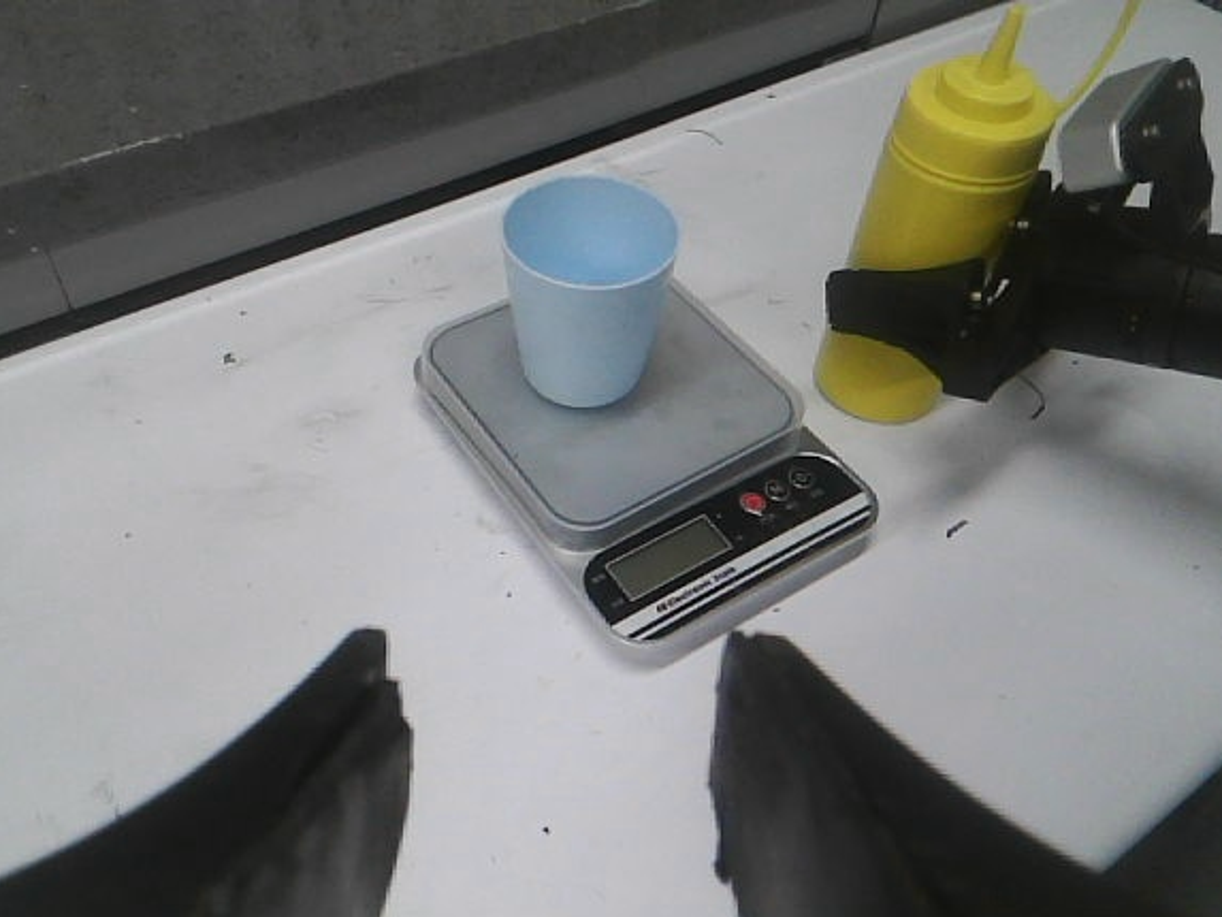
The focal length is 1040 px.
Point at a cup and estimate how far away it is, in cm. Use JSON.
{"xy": [587, 239], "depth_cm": 46.3}
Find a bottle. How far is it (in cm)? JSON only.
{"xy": [977, 116], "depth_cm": 40.7}
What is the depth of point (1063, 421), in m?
0.538
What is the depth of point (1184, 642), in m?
0.452
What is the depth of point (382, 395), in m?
0.534
